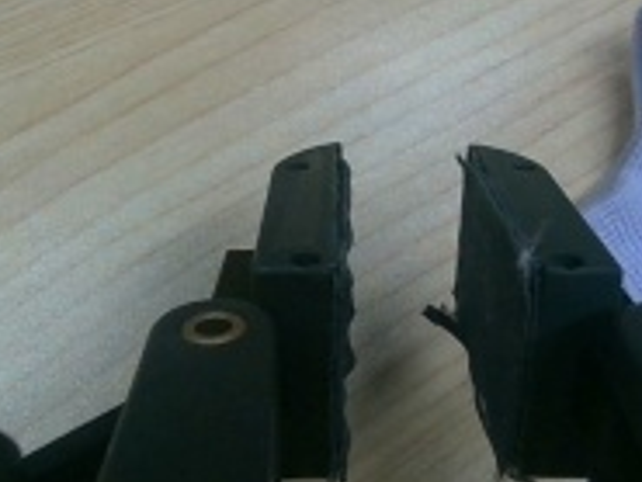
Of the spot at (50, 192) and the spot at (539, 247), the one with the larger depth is the spot at (50, 192).
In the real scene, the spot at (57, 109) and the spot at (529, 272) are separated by 0.10m, point to point.
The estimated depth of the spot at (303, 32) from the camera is 0.15m.
